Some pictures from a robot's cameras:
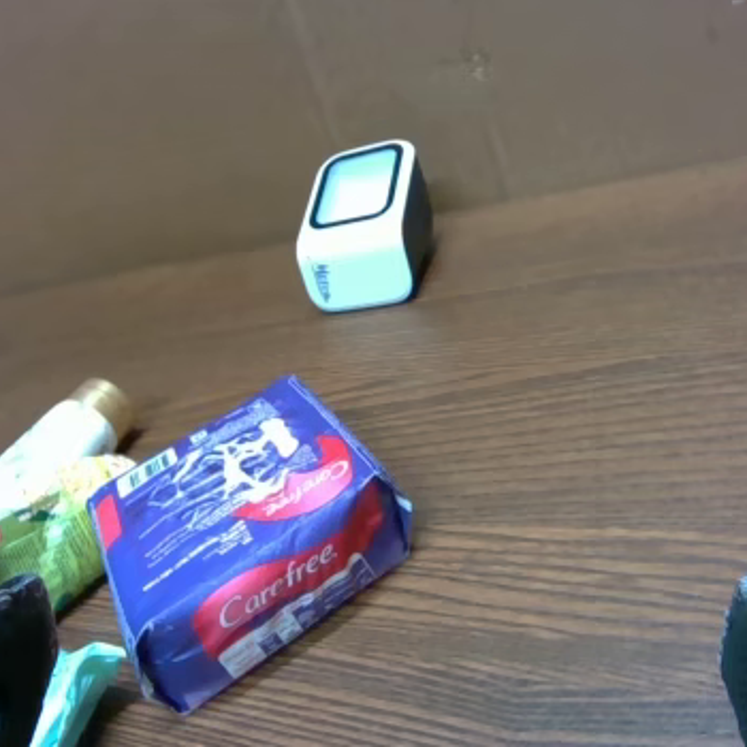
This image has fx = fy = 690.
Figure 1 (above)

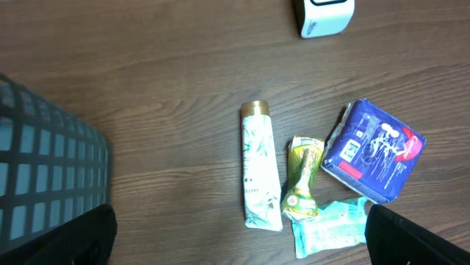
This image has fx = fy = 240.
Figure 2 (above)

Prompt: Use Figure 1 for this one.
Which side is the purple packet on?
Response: left

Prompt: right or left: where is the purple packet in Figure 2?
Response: right

